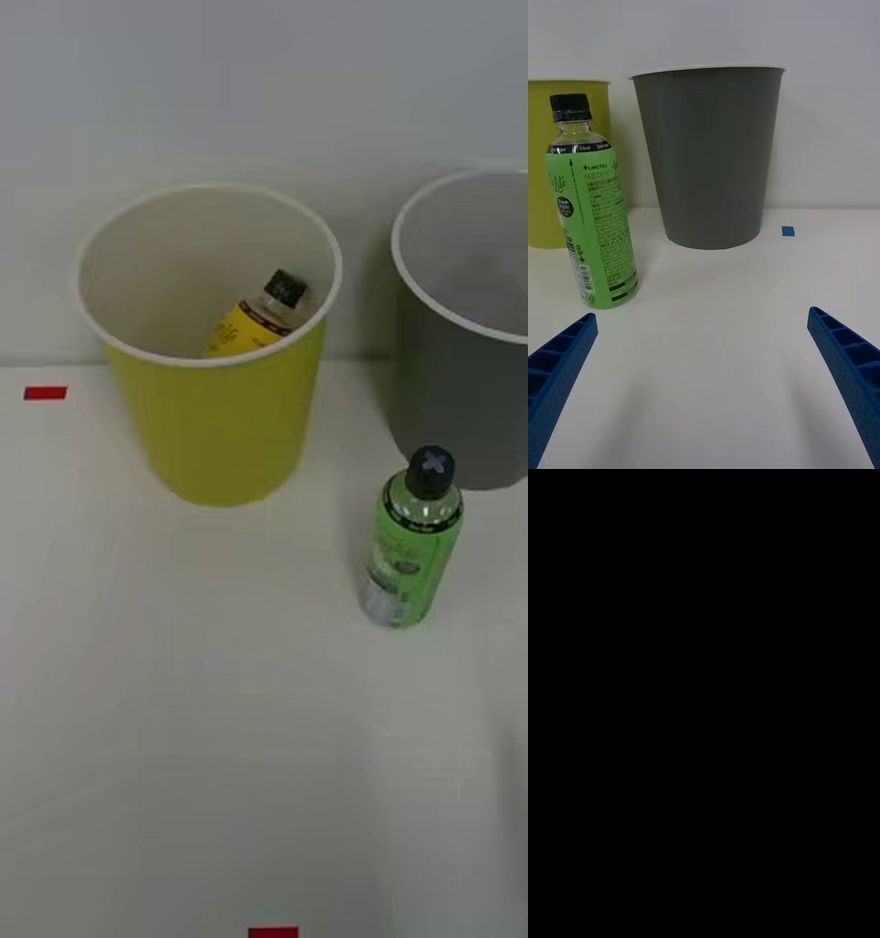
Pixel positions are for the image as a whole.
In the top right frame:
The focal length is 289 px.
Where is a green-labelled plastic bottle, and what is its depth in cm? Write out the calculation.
Position in the image: (593, 208)
Edge pixels: (568, 94), (609, 308)
Span in pixels = √((609 - 568)² + (308 - 94)²) = 218 px
Actual span ≈ 20.6 cm
Depth = focal length · actual span / span in pixels = 289 · 20.6 / 218 = 27.3 cm
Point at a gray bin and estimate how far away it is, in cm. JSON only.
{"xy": [710, 157], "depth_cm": 35.4}
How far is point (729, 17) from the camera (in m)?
0.440
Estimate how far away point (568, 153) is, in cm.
23.8
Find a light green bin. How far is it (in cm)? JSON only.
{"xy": [540, 198], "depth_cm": 40.6}
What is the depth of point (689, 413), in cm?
19.9
